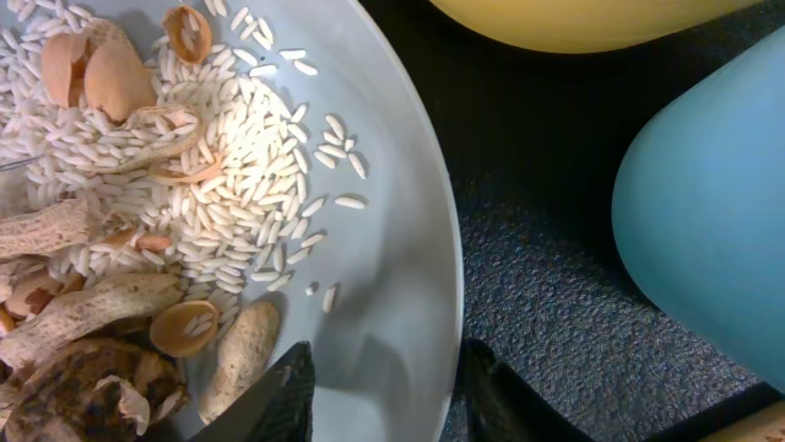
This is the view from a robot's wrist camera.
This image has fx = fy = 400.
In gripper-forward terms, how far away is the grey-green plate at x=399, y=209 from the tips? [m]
Roughly 0.015m.
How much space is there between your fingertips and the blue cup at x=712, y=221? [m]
Roughly 0.070m.
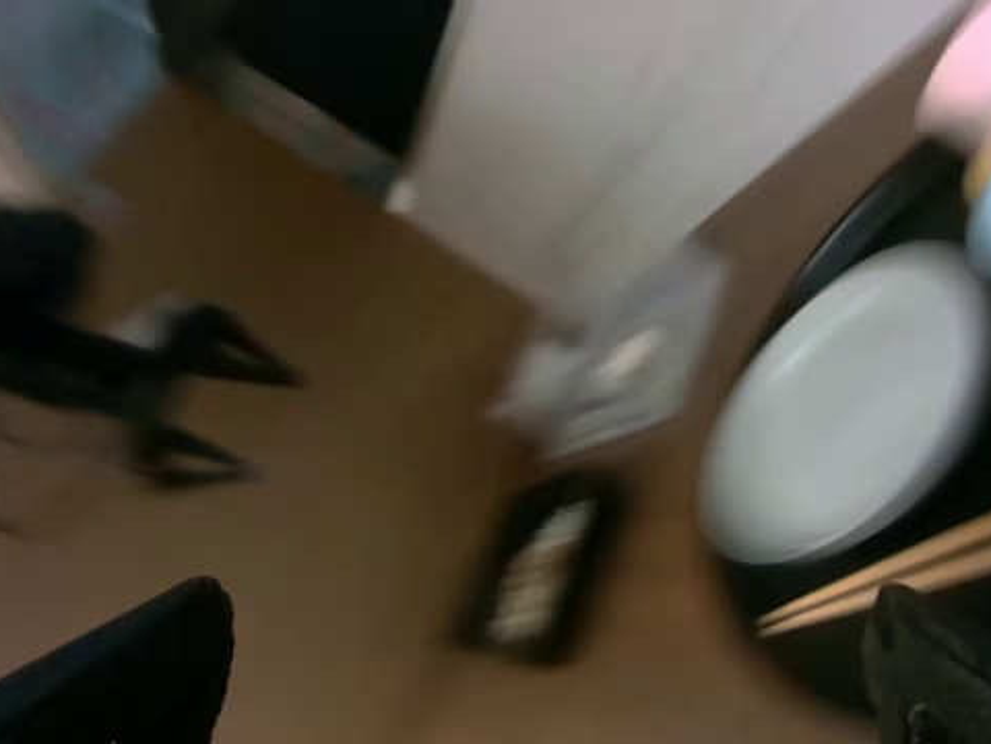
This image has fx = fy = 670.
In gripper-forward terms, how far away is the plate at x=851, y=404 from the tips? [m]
Roughly 0.264m.
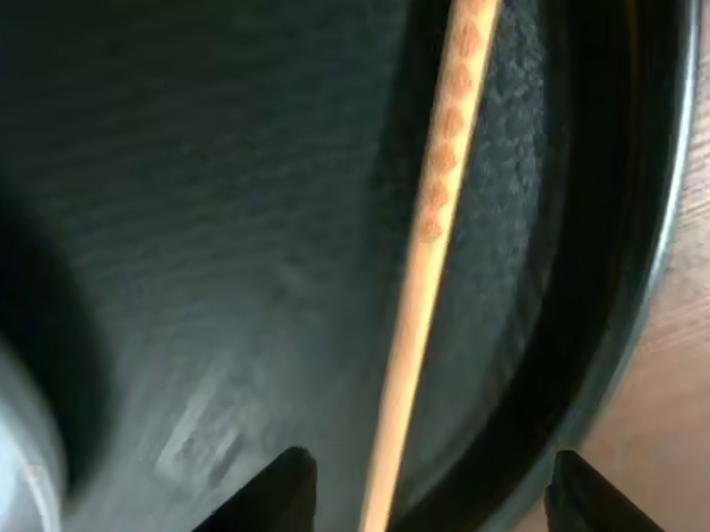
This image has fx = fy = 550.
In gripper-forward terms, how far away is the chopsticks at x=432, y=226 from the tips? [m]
Roughly 0.047m.
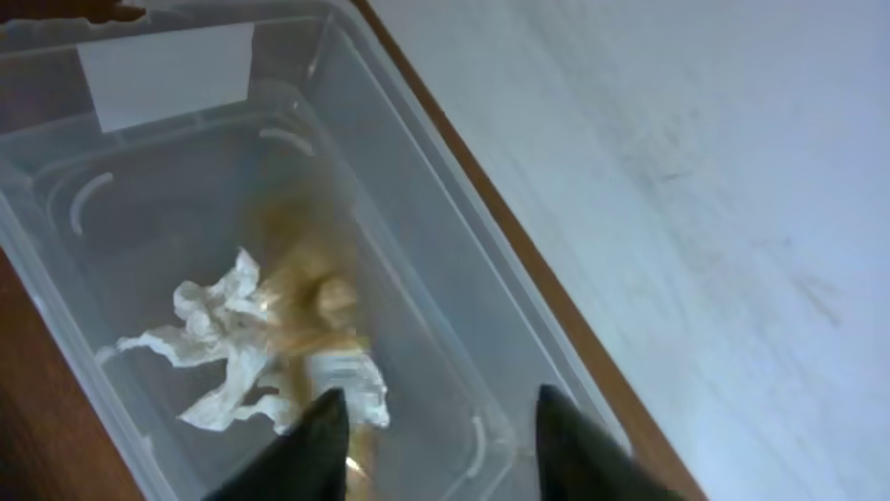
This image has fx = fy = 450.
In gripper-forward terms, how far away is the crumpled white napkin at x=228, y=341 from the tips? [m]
Roughly 0.124m.
